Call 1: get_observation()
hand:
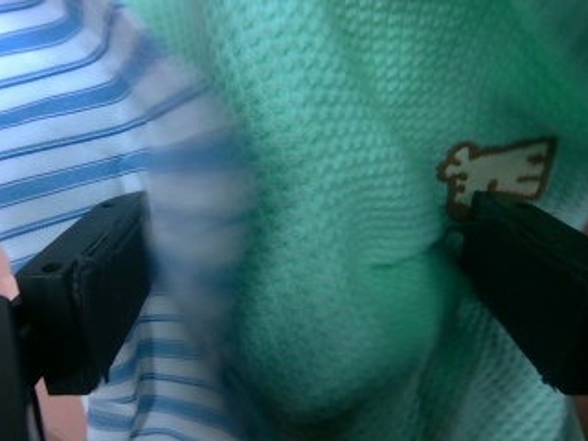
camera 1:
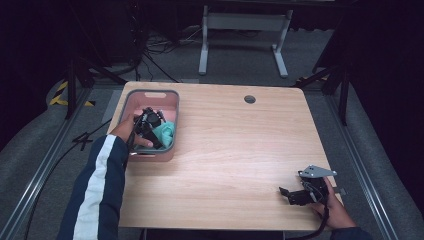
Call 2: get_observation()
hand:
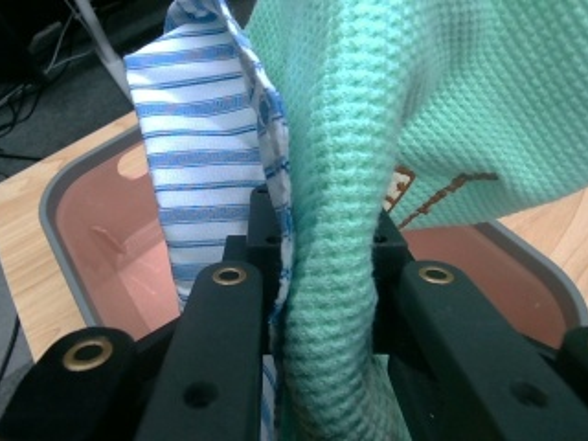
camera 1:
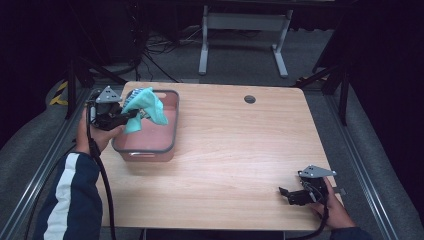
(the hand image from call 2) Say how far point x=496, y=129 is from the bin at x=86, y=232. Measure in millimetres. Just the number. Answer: 271
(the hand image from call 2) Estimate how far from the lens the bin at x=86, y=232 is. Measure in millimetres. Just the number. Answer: 282
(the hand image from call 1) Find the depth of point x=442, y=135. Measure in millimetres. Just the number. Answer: 90
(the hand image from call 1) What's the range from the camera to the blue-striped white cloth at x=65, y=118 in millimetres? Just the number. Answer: 94
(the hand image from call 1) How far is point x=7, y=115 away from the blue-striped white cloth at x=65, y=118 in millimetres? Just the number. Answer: 13
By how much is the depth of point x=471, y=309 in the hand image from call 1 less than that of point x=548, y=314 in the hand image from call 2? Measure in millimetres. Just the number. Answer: 106
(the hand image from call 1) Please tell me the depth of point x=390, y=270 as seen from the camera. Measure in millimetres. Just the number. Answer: 94
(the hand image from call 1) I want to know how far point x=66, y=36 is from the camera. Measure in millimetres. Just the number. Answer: 91
